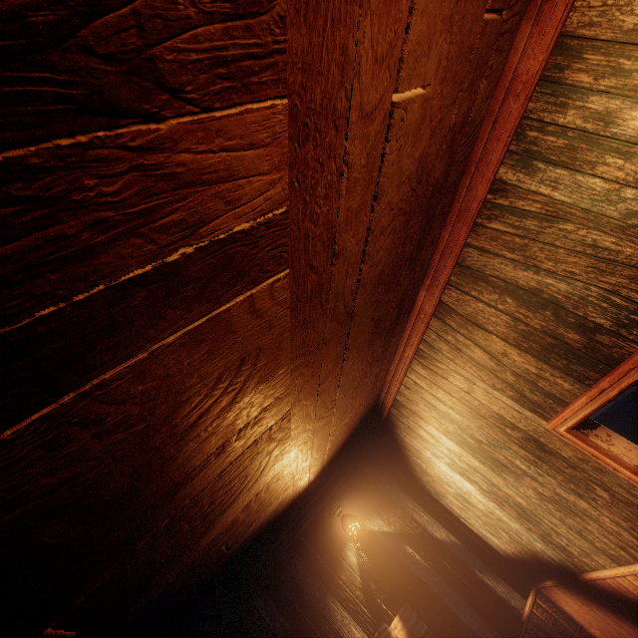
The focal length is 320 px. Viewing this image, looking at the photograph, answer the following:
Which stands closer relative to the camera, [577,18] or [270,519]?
[577,18]

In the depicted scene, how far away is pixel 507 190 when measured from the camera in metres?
2.35

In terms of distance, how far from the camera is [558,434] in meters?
3.01

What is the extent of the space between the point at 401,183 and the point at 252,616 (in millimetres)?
5478

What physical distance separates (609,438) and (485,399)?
103 cm

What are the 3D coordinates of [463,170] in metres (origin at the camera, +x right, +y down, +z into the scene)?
(1.07, -1.10, 2.36)

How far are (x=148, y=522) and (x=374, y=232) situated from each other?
1.96m

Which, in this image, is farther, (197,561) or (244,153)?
(197,561)

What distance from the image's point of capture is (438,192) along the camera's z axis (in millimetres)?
2223

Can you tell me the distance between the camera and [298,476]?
358 centimetres

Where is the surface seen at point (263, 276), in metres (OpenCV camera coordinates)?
(-0.22, -0.17, 1.29)

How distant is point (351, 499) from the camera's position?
17.3 feet

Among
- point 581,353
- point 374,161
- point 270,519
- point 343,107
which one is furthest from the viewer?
point 270,519

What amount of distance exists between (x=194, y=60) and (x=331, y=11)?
1.52 feet

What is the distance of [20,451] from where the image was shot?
899 mm

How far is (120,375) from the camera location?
102 cm

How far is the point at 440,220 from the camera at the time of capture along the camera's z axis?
2.57m

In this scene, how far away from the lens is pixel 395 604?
14.4 feet

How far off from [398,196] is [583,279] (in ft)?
5.28

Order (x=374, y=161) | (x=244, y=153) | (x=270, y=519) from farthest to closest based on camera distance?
(x=270, y=519) → (x=374, y=161) → (x=244, y=153)

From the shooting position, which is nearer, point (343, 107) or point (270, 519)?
point (343, 107)

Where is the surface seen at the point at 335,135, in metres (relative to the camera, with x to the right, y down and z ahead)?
(0.06, -0.67, 1.17)

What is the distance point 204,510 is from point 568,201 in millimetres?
3186
